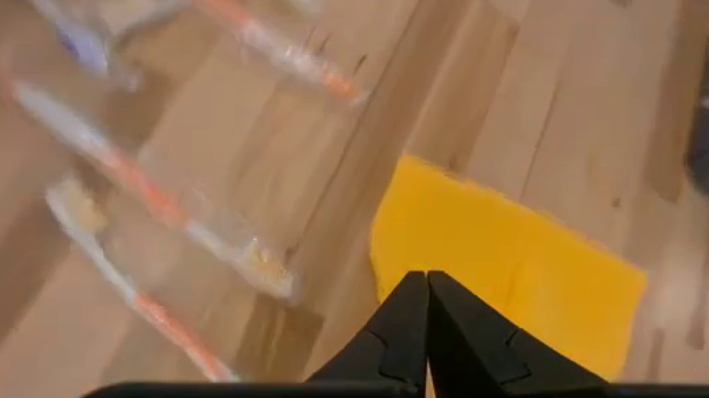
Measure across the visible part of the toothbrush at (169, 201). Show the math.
Physical size ≈ 17.8 cm
Endpoints: (10, 87), (295, 291)
Apparent size = √((295 - 10)² + (291 - 87)²) = 350 px
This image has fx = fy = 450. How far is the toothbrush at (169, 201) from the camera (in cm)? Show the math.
Distance = focal length · physical size / apparent size = 450 · 17.8 / 350 = 22.9 cm
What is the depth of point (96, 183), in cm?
22.6
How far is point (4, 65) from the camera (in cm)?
22.4
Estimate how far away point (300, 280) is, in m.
0.247
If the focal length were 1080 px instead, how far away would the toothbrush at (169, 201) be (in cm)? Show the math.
Distance = focal length · physical size / apparent size = 1080 · 17.8 / 350 = 54.9 cm
